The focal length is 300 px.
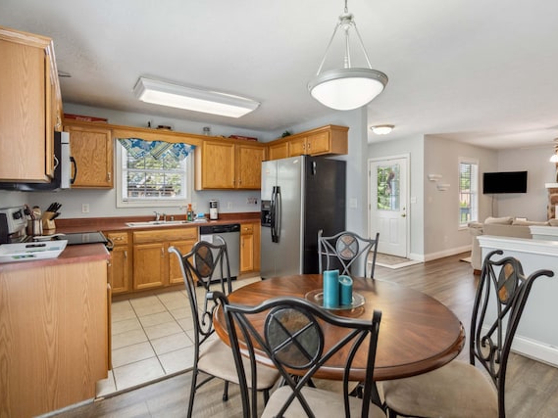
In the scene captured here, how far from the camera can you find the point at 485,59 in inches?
101

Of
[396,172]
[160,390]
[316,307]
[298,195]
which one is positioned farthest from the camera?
[396,172]

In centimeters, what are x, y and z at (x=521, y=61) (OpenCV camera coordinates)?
(213, -130, 260)

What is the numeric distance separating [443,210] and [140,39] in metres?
6.06

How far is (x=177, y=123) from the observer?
15.1ft

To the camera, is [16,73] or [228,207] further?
[228,207]

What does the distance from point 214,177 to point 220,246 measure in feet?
8.79

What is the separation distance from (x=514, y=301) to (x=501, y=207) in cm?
816

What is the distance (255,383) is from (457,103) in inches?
162

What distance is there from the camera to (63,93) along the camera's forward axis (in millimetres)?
3497

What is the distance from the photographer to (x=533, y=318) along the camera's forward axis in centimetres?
244

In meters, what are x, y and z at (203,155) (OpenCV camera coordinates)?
(-1.12, -0.80, 4.49)

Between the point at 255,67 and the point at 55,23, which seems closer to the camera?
the point at 55,23

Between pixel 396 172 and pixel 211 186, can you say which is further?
pixel 396 172

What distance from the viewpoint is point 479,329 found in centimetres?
151

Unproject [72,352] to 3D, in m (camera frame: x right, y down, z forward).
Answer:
(-1.25, 0.87, 1.84)

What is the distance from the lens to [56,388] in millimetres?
1810

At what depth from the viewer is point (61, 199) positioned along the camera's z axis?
3.85 meters

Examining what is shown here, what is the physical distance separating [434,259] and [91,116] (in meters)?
6.22

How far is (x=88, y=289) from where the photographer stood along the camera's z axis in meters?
1.89

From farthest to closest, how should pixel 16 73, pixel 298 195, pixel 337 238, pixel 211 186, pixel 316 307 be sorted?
pixel 211 186 > pixel 298 195 > pixel 337 238 > pixel 16 73 > pixel 316 307

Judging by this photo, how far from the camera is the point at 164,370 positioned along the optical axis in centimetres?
223

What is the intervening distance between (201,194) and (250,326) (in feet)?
13.4
